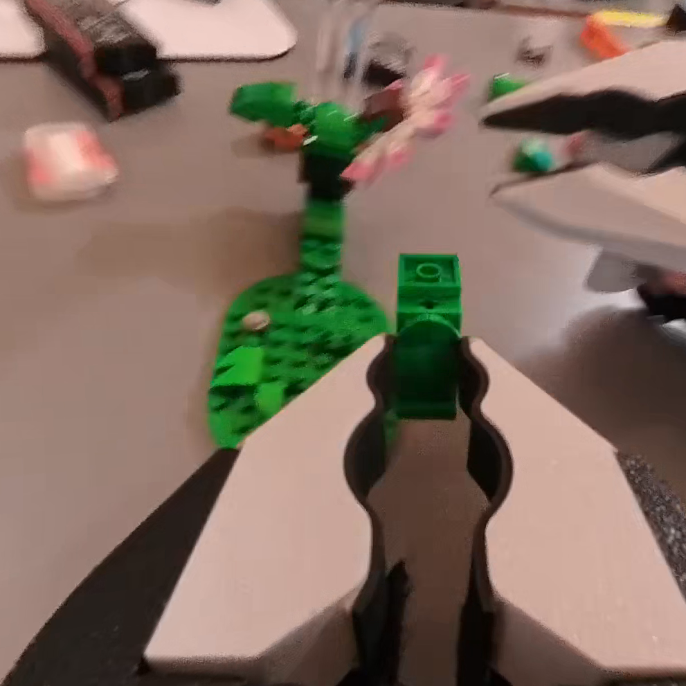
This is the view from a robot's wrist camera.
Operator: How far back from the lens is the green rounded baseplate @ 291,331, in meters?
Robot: 0.205 meters or so.
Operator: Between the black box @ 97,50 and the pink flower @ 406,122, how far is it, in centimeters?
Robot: ~14.2 centimeters
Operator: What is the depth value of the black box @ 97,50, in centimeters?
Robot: The depth is 27.3 centimeters.
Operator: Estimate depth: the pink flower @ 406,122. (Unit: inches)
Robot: 8.9 inches from the camera.
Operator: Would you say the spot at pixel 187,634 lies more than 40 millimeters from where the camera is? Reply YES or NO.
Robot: YES
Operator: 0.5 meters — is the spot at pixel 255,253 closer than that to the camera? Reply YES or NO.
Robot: YES
